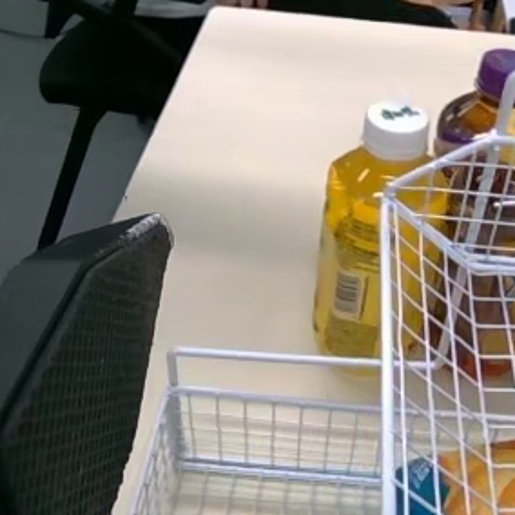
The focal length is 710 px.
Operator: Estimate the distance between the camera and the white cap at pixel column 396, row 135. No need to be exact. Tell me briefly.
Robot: Maybe 332 millimetres.
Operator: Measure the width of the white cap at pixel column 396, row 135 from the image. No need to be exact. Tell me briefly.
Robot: Something like 31 millimetres.
